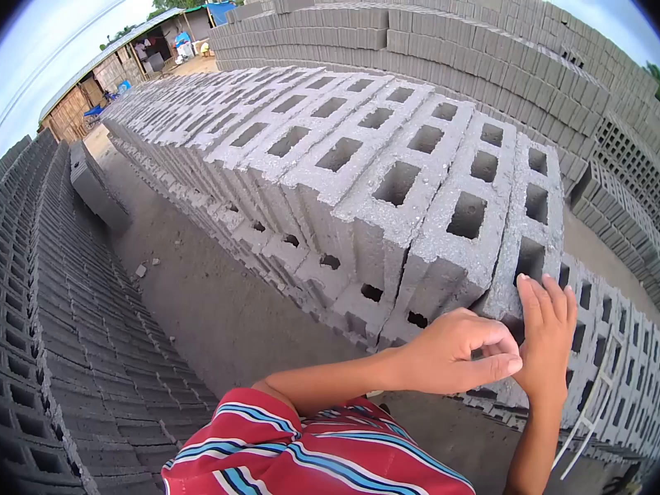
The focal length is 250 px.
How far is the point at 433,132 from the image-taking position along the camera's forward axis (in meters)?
0.373

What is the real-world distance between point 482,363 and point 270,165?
350 millimetres

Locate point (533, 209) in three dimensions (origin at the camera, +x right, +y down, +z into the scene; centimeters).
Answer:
(34.4, -6.6, 32.4)

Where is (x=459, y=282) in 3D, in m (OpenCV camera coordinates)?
(0.150, 0.040, 0.266)

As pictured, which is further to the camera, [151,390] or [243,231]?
[151,390]

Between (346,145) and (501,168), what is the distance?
0.819 ft

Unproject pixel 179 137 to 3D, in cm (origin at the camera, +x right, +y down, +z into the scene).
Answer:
(-34.5, -25.3, 46.6)

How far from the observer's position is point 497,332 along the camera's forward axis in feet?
0.545

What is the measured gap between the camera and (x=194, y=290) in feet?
5.075

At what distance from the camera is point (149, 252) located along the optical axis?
182.9 cm

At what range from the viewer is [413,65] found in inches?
67.92

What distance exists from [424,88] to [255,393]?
0.593m

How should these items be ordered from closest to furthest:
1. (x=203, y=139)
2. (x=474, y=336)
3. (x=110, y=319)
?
(x=474, y=336) < (x=203, y=139) < (x=110, y=319)

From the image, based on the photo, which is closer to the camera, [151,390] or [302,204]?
[302,204]

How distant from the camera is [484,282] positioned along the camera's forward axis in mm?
226

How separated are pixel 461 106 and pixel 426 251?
36.0 cm

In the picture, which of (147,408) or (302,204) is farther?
(147,408)

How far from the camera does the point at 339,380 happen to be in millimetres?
224

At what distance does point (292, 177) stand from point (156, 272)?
6.399 ft

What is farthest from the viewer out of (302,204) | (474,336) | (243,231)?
(243,231)

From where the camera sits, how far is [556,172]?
0.295 metres

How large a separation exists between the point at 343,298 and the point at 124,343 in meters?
1.132

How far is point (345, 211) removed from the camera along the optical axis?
0.294m
